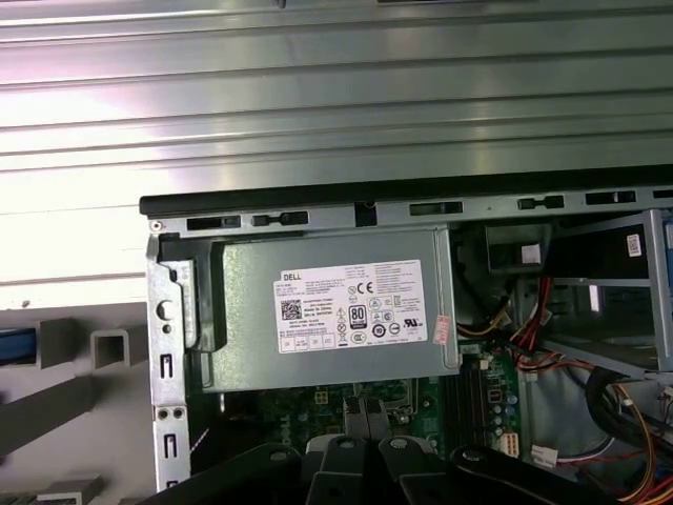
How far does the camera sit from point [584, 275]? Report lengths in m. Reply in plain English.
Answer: In this image, the depth of point [584, 275] is roughly 0.282 m.
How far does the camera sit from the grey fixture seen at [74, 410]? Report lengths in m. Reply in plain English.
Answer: In this image, the depth of the grey fixture seen at [74, 410] is roughly 0.334 m.
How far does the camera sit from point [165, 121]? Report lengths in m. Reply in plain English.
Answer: In this image, the depth of point [165, 121] is roughly 0.377 m.
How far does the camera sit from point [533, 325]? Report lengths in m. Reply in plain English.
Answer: In this image, the depth of point [533, 325] is roughly 0.316 m.
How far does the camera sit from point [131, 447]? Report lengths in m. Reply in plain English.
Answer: In this image, the depth of point [131, 447] is roughly 0.357 m.
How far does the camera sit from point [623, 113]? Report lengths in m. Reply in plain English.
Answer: In this image, the depth of point [623, 113] is roughly 0.388 m.
